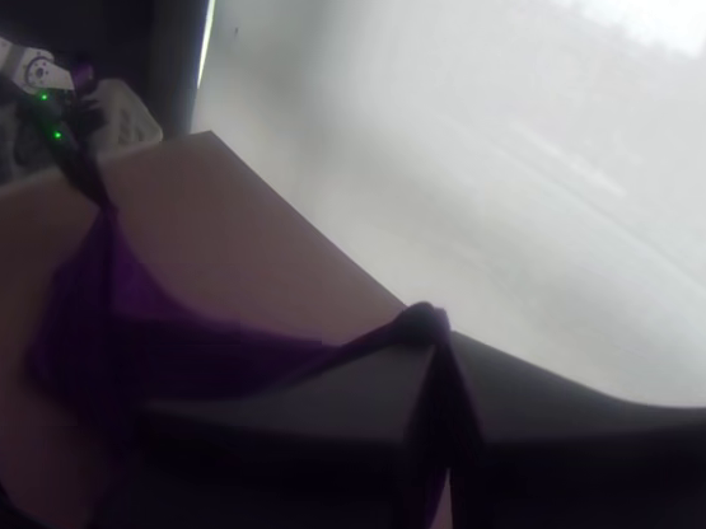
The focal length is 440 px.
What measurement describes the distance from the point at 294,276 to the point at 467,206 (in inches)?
11.33

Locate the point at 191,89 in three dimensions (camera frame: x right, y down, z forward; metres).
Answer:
(-0.519, -0.515, 1.207)

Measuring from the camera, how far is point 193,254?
63.4cm

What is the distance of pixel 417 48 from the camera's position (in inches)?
24.56

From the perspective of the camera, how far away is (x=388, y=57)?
670 mm

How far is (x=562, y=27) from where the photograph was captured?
1.492ft

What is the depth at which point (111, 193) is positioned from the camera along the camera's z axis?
688 mm

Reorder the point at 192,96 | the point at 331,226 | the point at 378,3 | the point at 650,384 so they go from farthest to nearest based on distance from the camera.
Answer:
the point at 192,96 > the point at 331,226 > the point at 378,3 > the point at 650,384

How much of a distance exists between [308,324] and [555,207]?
0.377 m

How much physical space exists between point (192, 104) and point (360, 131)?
2.413 ft

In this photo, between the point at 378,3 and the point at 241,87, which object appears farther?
the point at 241,87

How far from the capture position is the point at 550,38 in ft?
1.555

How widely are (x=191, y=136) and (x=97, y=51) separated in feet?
3.122

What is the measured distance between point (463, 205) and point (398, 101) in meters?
0.205

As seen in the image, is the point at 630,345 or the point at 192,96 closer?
the point at 630,345

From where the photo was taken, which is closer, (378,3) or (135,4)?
(378,3)

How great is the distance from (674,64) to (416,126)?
0.411 metres

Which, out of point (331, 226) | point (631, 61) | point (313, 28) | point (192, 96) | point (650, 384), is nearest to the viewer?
point (631, 61)

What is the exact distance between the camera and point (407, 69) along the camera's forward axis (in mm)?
652

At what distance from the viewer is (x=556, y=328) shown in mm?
621

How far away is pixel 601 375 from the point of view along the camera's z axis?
1.929 ft

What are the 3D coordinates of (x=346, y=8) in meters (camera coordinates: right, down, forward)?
(-0.031, -0.457, 0.694)

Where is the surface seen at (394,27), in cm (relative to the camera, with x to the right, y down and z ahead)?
(5.5, -38.7, 64.0)
